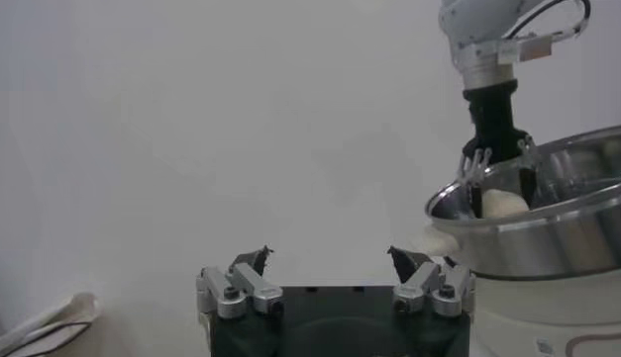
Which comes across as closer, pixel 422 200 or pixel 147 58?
pixel 147 58

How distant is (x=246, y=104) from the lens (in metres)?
0.677

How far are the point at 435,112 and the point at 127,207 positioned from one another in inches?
27.06

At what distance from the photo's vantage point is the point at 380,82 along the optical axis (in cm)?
70.4

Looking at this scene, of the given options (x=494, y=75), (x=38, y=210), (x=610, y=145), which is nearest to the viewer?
(x=494, y=75)

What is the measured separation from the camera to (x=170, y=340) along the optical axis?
69.4 centimetres

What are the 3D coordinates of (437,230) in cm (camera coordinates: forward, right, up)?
(43.0, 16.8, -7.0)

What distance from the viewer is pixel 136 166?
663mm

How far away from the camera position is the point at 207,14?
0.657 meters

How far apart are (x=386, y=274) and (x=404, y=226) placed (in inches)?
4.48

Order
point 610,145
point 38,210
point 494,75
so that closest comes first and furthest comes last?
1. point 494,75
2. point 610,145
3. point 38,210

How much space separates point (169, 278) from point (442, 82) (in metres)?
0.726

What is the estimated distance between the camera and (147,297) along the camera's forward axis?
2.238 feet

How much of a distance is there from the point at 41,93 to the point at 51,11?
15.8 centimetres

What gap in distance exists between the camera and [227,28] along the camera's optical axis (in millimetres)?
664

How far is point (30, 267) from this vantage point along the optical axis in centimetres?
65.6

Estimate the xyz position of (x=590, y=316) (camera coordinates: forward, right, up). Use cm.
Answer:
(31.3, 27.4, -13.5)

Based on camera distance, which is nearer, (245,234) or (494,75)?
(494,75)

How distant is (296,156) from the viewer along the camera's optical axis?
27.31 inches

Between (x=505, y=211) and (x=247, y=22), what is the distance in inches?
23.10

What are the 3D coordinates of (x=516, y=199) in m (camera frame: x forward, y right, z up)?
(0.460, 0.294, -0.030)

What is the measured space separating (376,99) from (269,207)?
327mm
